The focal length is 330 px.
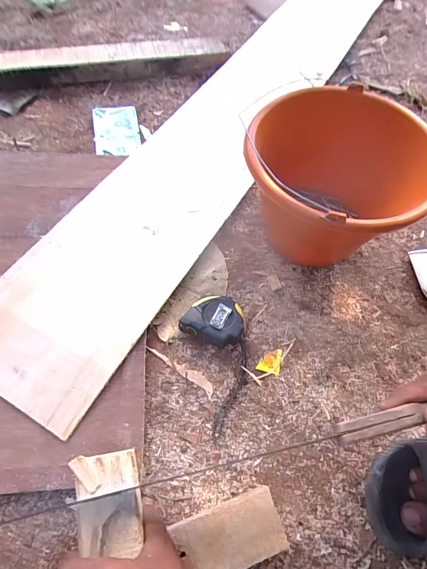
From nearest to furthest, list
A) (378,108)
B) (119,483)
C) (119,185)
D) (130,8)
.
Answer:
(119,483) → (378,108) → (119,185) → (130,8)

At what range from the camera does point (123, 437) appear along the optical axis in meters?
0.381

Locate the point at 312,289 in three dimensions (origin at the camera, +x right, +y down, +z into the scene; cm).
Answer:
(15.1, 0.7, 50.1)

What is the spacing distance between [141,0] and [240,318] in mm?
947

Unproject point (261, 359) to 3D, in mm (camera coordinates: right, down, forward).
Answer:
(65, 102, 443)

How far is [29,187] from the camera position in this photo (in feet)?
1.735

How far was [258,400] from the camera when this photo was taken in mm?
421

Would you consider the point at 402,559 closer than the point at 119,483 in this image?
No

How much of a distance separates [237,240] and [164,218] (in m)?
0.125

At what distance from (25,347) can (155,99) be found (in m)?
0.546

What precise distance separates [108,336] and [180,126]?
434 mm

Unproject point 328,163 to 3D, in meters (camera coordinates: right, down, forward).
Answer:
(0.185, -0.195, 0.527)

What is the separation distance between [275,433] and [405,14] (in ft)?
3.818

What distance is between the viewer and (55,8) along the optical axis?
824mm

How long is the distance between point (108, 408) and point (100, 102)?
23.44 inches

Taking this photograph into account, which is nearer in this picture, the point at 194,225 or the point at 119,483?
the point at 119,483

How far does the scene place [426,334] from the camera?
474 mm

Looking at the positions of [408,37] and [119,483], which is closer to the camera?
[119,483]

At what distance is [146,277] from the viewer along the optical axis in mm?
471

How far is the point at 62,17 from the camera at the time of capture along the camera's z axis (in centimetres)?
80.2

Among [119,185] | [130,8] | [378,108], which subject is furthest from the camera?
[130,8]

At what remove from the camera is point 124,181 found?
1.794 ft

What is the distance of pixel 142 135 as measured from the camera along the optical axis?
0.638 m
